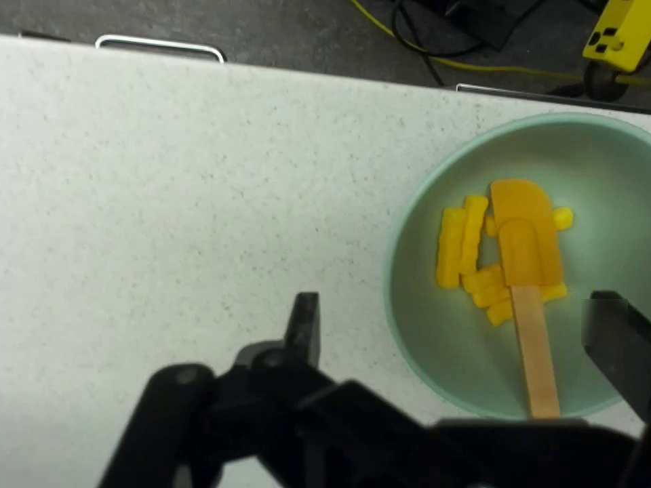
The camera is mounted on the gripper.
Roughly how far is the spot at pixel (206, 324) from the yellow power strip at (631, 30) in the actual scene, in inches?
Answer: 15.4
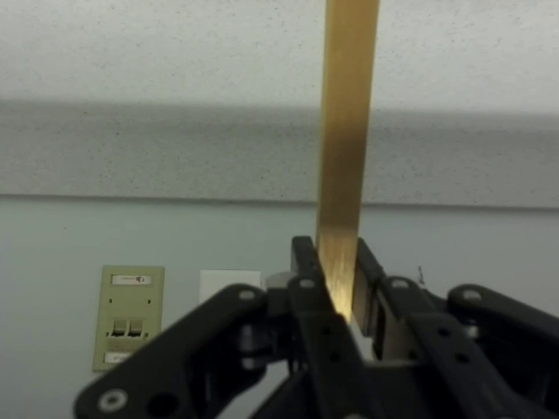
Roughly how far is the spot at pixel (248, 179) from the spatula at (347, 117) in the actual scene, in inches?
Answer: 15.4
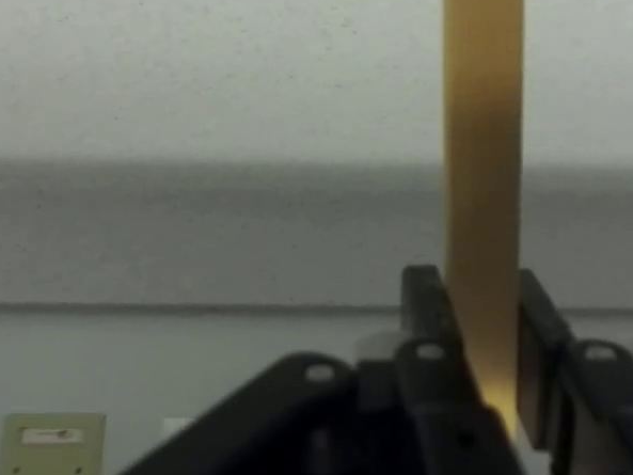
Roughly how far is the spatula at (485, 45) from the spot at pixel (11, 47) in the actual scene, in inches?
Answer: 15.7
